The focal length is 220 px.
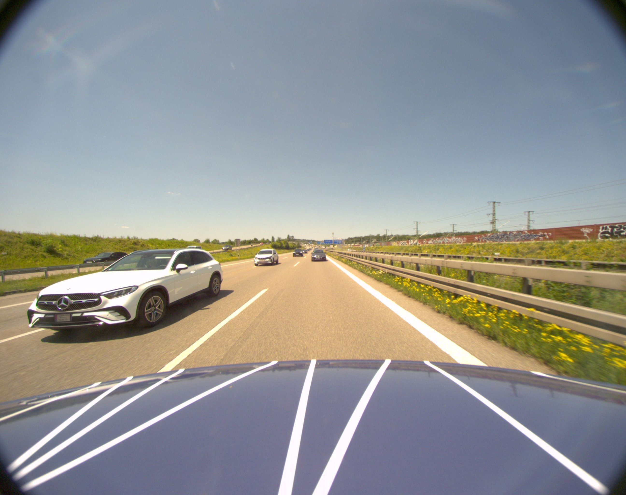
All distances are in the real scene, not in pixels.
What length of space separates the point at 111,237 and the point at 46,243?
14187mm

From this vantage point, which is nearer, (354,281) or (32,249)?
(354,281)

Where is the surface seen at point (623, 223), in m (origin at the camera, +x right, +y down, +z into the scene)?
(37.84, -3.24, 26.85)

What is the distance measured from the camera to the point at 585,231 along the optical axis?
101ft

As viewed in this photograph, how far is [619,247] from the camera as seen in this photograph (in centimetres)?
2507

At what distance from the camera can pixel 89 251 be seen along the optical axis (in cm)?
3047

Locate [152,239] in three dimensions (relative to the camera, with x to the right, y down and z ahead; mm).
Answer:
(-35438, -2358, 48307)

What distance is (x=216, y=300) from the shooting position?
24.2 ft

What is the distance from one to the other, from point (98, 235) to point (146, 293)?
1775 inches

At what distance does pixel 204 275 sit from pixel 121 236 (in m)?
47.4

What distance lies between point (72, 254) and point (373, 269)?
36549 mm

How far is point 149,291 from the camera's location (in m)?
4.51

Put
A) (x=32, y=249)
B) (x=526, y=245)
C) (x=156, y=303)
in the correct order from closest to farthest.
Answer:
(x=156, y=303) → (x=32, y=249) → (x=526, y=245)

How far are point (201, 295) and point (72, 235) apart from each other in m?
40.0

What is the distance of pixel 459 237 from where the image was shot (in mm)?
57622

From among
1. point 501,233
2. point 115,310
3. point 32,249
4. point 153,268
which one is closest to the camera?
point 115,310

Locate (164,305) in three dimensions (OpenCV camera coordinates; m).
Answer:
(-3.34, 1.23, 4.89)

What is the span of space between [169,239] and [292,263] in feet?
155

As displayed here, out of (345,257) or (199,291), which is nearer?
(199,291)

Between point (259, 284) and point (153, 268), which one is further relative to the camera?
point (259, 284)

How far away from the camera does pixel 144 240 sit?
45099 mm

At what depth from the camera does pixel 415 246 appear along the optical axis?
78032mm

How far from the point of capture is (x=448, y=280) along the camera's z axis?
24.3ft
